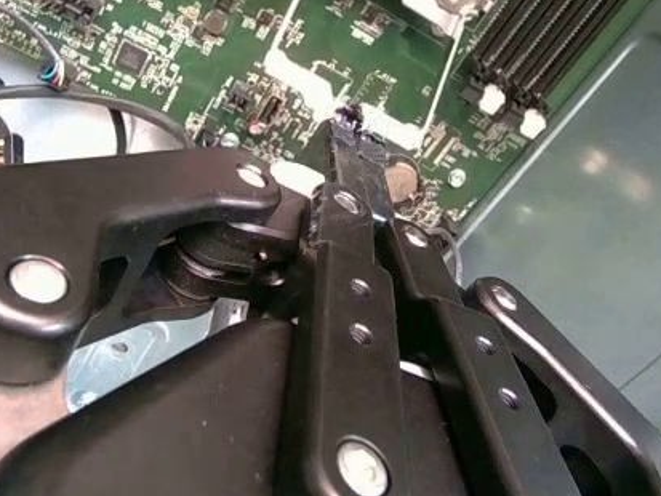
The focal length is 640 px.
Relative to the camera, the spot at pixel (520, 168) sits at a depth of 275 mm.
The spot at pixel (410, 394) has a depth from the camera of 92 mm.
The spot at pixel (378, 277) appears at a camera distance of 101 mm.
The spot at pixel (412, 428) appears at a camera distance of 85 mm.
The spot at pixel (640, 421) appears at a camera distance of 108 mm.
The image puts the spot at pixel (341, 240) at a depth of 110 mm.
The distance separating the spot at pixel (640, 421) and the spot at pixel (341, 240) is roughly 57 mm.
